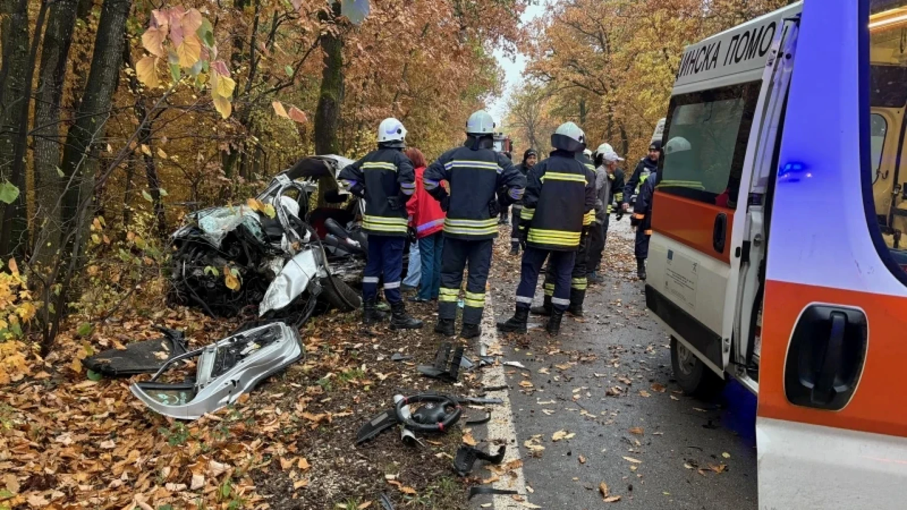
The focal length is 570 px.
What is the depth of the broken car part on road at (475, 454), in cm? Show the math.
Opposite edges: (453, 460), (502, 460)
Actual size ≈ 29.3 cm
Apparent size = 502 - 453 = 49 px
Depth = focal length × actual size / apparent size = 570 × 29.3 / 49 = 340.8 cm
